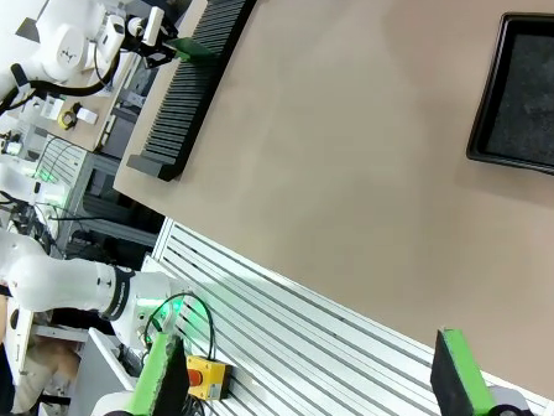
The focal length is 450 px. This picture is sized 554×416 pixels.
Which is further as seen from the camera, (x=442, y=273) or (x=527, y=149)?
(x=442, y=273)

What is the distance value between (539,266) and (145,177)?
847 millimetres

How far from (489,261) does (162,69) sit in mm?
967

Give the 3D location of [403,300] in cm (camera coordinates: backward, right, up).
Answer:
(-47.6, 14.1, -10.3)

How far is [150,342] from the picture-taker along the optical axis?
0.983 meters

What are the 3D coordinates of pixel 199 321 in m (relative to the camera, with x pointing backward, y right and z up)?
(-0.952, -0.172, -0.249)

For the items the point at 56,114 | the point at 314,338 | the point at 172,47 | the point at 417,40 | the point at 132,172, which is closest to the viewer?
the point at 417,40

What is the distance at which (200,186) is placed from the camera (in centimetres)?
82.6

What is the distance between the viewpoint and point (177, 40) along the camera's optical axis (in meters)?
0.895

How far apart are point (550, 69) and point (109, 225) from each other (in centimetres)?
197.7

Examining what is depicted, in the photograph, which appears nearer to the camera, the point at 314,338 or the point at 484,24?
the point at 484,24

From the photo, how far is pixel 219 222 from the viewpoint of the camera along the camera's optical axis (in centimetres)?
75.2

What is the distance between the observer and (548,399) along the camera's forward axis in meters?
0.341

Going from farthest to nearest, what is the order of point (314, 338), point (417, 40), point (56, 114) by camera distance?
point (56, 114), point (314, 338), point (417, 40)

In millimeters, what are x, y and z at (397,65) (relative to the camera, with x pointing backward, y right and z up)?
(-574, 164, 197)

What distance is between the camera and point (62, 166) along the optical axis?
2.121 metres

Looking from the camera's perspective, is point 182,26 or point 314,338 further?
point 182,26

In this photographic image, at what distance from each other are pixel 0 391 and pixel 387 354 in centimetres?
231.6

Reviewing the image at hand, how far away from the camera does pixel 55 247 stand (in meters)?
1.898

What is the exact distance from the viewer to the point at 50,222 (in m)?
1.911

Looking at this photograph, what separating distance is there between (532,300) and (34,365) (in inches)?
91.91

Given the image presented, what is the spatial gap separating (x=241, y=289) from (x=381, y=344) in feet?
1.125

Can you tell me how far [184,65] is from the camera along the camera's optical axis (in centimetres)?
98.9
